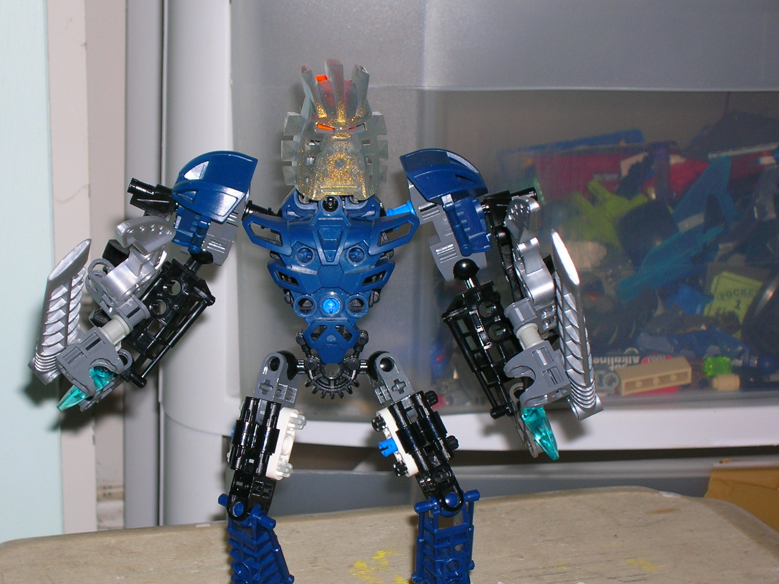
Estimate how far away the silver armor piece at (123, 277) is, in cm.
70.8
